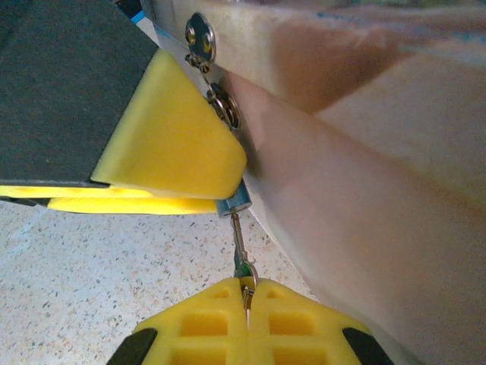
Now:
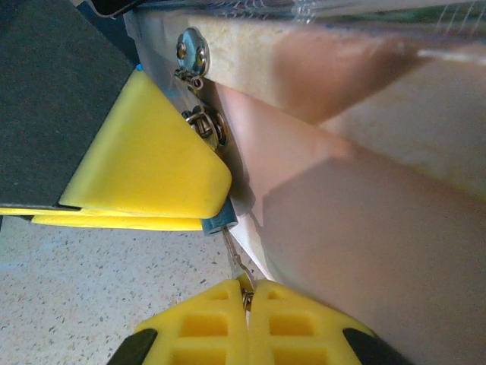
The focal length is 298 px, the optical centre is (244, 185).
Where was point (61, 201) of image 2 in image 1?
moved
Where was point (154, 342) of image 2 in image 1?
on the gripper
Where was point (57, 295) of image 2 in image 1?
[42, 276]
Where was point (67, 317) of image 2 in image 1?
[60, 290]
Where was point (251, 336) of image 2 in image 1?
on the gripper
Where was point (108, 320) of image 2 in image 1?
[106, 279]
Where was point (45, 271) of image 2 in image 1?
[21, 260]
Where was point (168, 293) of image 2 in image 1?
[162, 242]
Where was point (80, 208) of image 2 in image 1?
moved
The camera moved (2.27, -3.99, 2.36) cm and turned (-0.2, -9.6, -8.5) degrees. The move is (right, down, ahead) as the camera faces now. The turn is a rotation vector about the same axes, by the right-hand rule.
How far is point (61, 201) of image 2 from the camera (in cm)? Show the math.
In image 1: it moved, so can't triangulate
Depth by eye: about 6.3 cm
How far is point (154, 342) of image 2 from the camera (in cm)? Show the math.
In image 1: it moves with the camera, so can't triangulate
Depth by eye: about 5.9 cm
